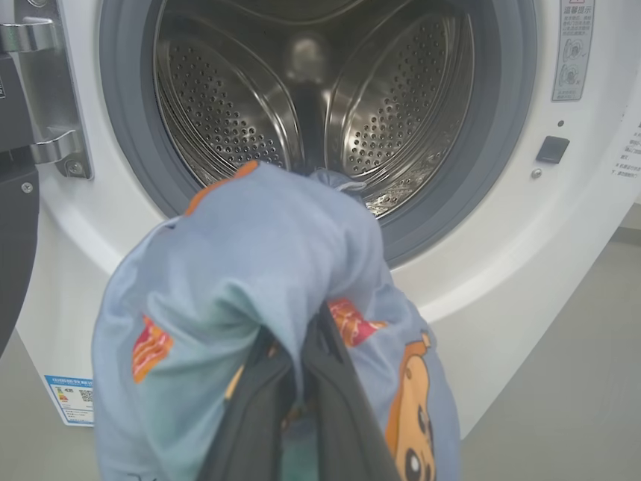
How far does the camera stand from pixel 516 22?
25.7cm

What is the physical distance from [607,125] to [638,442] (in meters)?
0.607

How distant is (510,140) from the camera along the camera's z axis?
0.308m

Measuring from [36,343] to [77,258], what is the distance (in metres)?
0.143

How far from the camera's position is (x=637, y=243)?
4.069 ft

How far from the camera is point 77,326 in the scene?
364 millimetres

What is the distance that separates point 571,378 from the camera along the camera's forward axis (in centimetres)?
69.9

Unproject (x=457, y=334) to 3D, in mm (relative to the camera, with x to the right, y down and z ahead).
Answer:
(153, 105, 412)

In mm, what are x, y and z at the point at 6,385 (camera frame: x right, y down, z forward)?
(-474, 220, 521)

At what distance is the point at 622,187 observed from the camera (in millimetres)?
321

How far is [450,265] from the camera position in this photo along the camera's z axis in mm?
379

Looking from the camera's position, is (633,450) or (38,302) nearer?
(38,302)

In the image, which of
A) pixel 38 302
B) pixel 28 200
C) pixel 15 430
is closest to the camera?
pixel 28 200

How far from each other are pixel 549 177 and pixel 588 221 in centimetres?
5.8

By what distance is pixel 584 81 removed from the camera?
283mm

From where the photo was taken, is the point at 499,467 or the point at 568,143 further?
the point at 499,467
